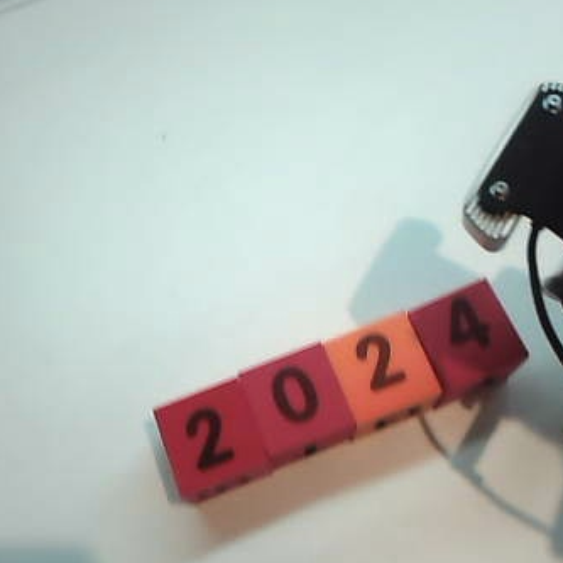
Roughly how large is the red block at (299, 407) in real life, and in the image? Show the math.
True span: about 5.5 cm
Edges: (280, 357), (316, 450)
Span in the image = sqrt((316 - 280)^2 + (450 - 357)^2) = 100 px
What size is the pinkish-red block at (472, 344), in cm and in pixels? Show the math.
True span: about 5.4 cm
Edges: (449, 295), (490, 382)
Span in the image = sqrt((490 - 449)^2 + (382 - 295)^2) = 96 px
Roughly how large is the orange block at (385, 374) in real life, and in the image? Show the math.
True span: about 5.2 cm
Edges: (366, 327), (402, 415)
Span in the image = sqrt((402 - 366)^2 + (415 - 327)^2) = 95 px
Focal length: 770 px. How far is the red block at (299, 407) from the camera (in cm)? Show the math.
Distance from the camera = focal length * true span / span in the image = 770 * 5.5 / 100 = 42.4 cm
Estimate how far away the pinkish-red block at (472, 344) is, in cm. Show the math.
Distance from the camera = focal length * true span / span in the image = 770 * 5.4 / 96 = 43.3 cm
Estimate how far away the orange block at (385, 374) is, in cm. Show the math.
Distance from the camera = focal length * true span / span in the image = 770 * 5.2 / 95 = 42.1 cm
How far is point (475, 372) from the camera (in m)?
0.422
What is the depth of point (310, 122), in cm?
53.9
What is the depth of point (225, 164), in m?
0.530
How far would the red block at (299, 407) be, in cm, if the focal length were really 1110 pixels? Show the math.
Distance from the camera = focal length * true span / span in the image = 1110 * 5.5 / 100 = 61.0 cm
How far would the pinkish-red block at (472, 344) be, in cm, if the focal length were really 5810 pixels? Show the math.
Distance from the camera = focal length * true span / span in the image = 5810 * 5.4 / 96 = 326.8 cm
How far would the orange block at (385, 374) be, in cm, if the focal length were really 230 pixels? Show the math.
Distance from the camera = focal length * true span / span in the image = 230 * 5.2 / 95 = 12.6 cm
